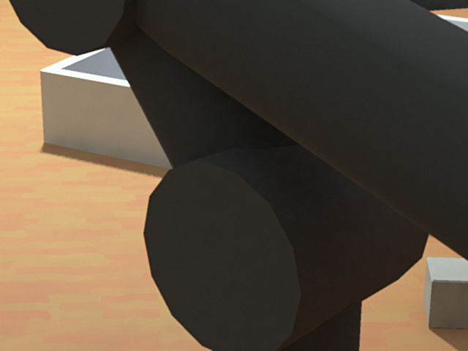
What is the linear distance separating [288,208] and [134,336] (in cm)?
30.0

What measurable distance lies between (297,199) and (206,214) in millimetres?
50

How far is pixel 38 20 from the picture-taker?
66.8 centimetres

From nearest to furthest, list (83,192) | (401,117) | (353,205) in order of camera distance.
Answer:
(401,117) < (353,205) < (83,192)

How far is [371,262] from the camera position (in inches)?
25.08

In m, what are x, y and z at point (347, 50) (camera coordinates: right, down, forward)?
(0.049, -0.053, 0.522)

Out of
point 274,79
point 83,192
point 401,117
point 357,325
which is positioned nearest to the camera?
point 401,117

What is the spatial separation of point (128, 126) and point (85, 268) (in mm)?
237

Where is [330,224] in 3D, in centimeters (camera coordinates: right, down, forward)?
(4.8, 2.4, 61.0)

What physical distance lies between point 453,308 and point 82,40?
364mm

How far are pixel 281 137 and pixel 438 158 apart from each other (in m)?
0.16

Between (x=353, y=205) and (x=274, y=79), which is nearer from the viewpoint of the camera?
(x=274, y=79)

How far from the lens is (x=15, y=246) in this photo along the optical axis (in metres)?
1.00

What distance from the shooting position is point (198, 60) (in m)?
0.60

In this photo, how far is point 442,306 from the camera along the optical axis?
86.8 cm

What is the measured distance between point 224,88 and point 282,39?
0.212 ft

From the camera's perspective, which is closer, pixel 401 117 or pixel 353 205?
pixel 401 117

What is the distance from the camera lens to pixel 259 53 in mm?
555

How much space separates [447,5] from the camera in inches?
46.34

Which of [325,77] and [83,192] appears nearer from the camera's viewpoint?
[325,77]

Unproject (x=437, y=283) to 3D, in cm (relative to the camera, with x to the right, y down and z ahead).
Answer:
(14.4, 7.6, 86.2)

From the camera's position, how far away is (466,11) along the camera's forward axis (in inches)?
67.75

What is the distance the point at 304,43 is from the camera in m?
0.54
